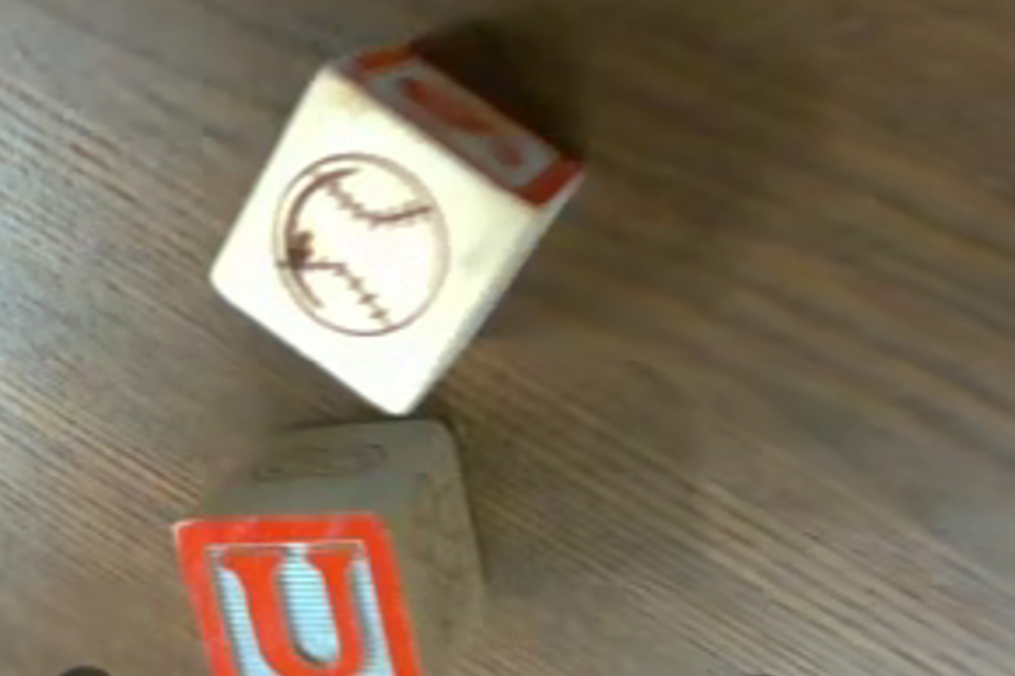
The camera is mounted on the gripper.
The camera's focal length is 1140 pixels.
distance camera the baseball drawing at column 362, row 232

5.1in

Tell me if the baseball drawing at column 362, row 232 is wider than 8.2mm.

Yes

